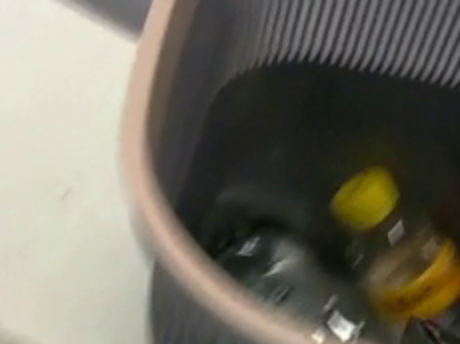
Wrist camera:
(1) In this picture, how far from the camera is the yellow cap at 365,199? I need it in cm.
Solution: Approximately 46.0 centimetres.
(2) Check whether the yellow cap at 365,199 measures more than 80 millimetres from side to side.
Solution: No.
